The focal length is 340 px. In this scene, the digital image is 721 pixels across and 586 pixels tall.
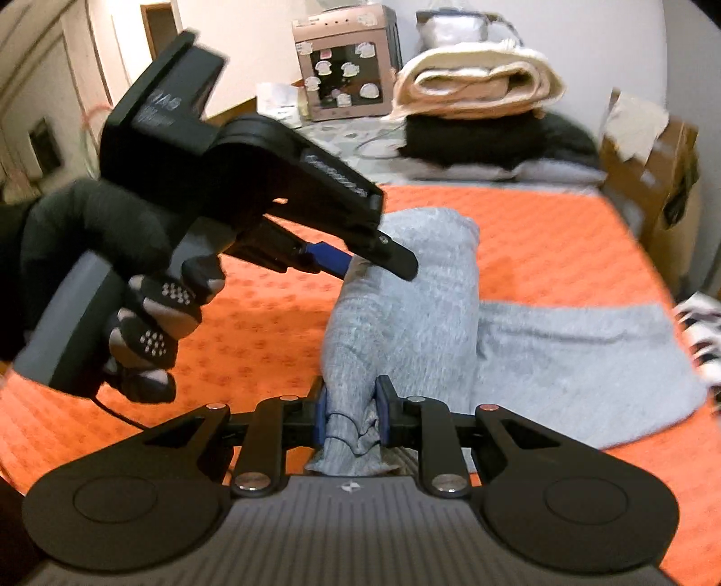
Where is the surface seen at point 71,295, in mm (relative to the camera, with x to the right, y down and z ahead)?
(-115, -4, 101)

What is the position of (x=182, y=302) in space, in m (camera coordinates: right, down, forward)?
(-0.074, -0.001, 0.134)

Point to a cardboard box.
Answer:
(653, 171)

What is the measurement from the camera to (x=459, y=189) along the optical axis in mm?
428

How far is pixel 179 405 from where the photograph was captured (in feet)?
0.764

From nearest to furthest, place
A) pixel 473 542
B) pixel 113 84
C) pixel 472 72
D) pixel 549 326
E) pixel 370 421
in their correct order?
pixel 473 542 < pixel 370 421 < pixel 549 326 < pixel 472 72 < pixel 113 84

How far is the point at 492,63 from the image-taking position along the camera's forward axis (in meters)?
0.318

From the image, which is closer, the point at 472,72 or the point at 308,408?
the point at 308,408

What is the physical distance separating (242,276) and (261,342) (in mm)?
108

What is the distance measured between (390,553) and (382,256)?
0.150 metres

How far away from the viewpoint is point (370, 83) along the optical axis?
2.602 feet

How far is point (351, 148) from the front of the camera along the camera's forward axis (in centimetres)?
63.4

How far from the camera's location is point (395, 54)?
2.548ft

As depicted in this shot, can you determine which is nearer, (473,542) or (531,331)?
(473,542)

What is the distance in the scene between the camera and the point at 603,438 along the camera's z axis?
154 mm

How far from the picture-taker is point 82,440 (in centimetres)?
21.2

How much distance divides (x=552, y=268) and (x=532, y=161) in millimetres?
223

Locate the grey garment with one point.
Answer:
(405, 315)

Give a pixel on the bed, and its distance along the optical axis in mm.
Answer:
(540, 235), 324 mm

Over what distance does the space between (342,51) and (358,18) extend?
4.37 inches
